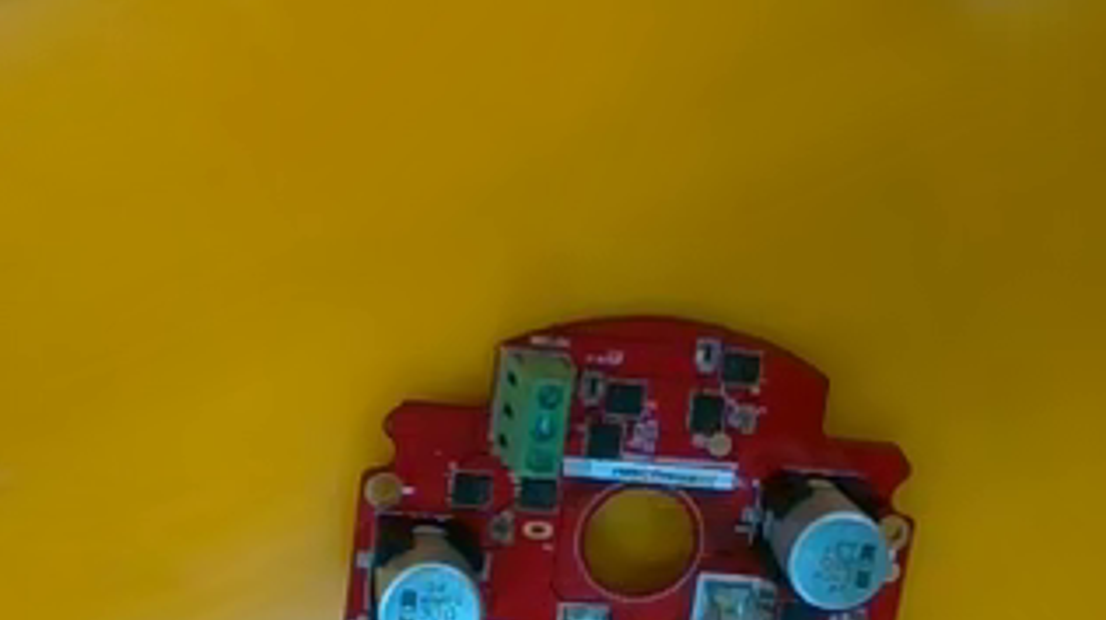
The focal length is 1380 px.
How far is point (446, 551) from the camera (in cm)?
20.8
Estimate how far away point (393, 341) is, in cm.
21.6
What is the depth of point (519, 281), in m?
0.214
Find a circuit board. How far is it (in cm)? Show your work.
Location: (516, 576)
Edge pixels: (356, 547), (896, 607)
Size in the image = sqrt((896 - 356)^2 + (607 - 547)^2) = 543 px
Real size: about 9.0 cm
Depth = focal length * real size / size in the image = 1380 * 9.0 / 543 = 22.9 cm
